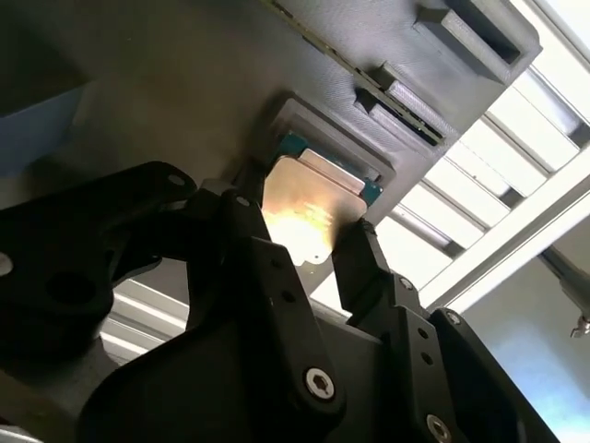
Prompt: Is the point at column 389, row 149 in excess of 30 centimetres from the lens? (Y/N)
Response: N

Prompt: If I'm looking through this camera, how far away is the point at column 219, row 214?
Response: 10.6 centimetres

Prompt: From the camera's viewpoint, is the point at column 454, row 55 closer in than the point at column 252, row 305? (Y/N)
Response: N

